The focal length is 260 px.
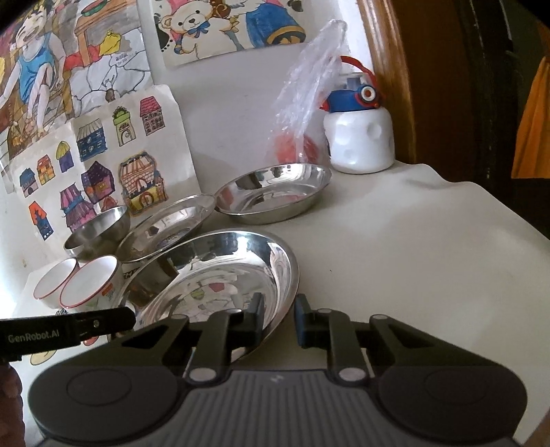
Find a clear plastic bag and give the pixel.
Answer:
(302, 103)

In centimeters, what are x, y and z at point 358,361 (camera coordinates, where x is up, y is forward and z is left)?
(-3.3, 6.1, -2.2)

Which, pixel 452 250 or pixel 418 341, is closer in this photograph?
pixel 418 341

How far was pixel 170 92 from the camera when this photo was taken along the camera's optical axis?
0.331 meters

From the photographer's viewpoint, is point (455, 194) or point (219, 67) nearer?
point (455, 194)

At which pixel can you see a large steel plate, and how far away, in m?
[220,268], 0.220 m

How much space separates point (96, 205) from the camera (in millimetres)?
372

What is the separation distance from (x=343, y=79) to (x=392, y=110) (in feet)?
0.390

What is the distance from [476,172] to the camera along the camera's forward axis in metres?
0.437

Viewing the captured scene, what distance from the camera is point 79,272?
23.9 cm

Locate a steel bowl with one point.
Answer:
[99, 230]

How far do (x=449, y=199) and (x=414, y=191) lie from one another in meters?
0.049

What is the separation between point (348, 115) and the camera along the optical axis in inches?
12.87

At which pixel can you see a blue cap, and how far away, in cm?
[347,101], 31.7 cm

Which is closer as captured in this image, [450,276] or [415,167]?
[450,276]

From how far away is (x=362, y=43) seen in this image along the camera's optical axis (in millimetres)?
344

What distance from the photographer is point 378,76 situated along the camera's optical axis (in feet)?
1.167

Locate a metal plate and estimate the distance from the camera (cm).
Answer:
(165, 227), 35.3 cm

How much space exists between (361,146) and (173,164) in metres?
0.305

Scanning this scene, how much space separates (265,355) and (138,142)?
15.30 inches

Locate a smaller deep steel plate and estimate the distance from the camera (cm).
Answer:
(275, 193), 35.2 cm

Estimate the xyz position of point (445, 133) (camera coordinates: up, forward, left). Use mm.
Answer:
(198, 371, -313)

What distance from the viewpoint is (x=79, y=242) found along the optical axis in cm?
32.3
